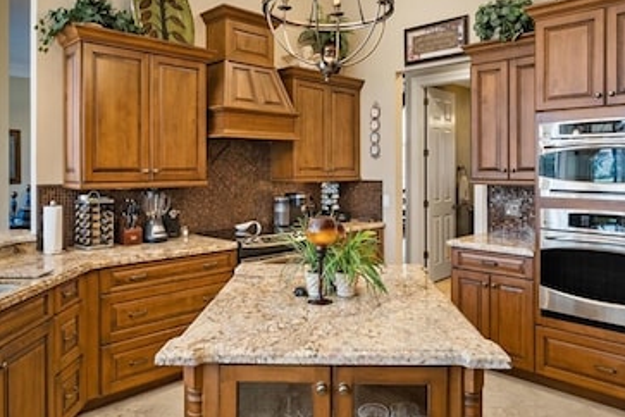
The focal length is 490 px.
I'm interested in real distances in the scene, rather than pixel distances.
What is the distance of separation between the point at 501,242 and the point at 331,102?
2115mm

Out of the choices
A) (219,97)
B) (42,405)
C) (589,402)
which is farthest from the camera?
(219,97)

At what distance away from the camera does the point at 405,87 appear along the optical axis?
4.97m

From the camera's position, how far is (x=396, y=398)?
169 cm

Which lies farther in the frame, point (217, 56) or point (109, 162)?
point (217, 56)

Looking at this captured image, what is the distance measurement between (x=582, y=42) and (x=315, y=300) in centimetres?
252

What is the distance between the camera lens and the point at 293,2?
5.04 m

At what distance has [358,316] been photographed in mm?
1927

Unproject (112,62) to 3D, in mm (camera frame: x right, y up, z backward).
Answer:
(-1371, 1003, -3329)

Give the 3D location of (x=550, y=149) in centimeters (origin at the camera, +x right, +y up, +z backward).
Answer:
(161, 41, -334)

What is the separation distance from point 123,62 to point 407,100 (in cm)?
280

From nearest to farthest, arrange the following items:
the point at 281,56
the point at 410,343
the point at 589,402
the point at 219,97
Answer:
the point at 410,343
the point at 589,402
the point at 219,97
the point at 281,56

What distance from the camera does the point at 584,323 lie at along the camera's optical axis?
10.7 feet

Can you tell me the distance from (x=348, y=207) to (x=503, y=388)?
241 centimetres

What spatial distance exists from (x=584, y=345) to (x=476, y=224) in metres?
1.36

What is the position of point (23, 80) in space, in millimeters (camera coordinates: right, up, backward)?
(-5571, 2485, -9371)

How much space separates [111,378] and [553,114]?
338 centimetres

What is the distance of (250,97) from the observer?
13.4ft

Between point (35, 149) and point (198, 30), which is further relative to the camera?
point (198, 30)

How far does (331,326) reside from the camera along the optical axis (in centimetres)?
179

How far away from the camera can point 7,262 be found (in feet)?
9.92

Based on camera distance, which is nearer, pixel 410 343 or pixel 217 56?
pixel 410 343

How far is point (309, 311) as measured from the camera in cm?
197
